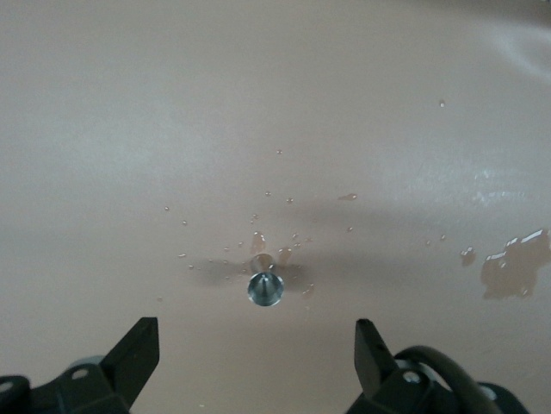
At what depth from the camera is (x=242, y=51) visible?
516 mm

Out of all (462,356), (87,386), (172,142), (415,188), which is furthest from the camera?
(462,356)

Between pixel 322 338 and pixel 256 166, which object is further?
pixel 322 338

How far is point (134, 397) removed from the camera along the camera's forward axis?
5.47 inches

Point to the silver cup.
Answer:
[265, 289]

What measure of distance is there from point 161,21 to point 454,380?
1.890 feet

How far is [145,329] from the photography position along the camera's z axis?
0.494 feet

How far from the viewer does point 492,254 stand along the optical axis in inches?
22.92

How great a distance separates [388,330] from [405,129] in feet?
1.13

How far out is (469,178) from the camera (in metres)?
0.56

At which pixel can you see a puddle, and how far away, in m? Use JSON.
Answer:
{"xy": [516, 266], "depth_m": 0.588}

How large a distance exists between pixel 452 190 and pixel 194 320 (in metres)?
0.49

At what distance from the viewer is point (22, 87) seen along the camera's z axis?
496 millimetres

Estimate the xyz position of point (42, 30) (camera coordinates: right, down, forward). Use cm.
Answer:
(-34.9, -26.6, 49.1)

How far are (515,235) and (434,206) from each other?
0.16 m

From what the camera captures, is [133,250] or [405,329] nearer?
[133,250]

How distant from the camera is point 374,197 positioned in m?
0.56

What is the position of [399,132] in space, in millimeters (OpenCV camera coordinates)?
(200, -129, 548)

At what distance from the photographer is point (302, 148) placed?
1.764 ft
